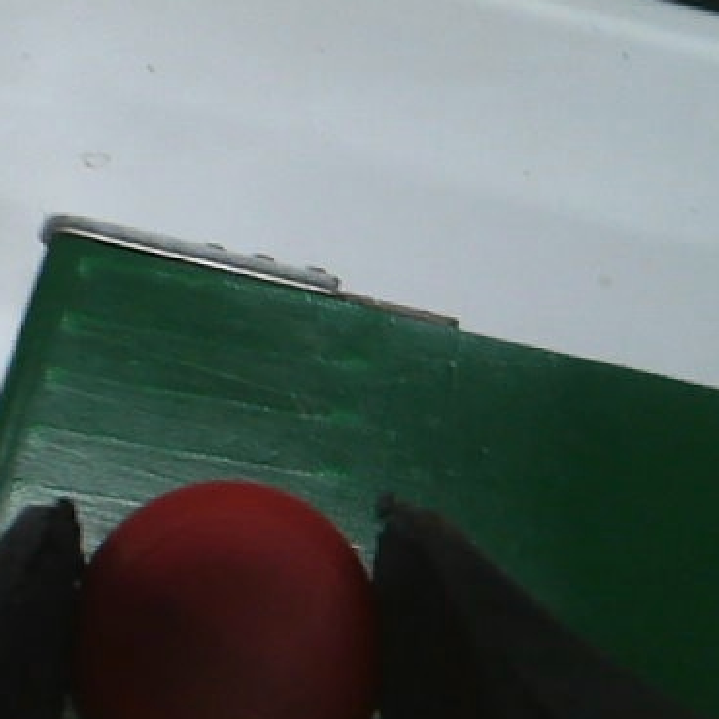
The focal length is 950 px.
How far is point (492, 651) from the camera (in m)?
0.09
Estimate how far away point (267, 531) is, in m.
0.12
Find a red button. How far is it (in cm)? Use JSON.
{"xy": [224, 650], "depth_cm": 11.3}
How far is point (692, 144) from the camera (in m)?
0.34
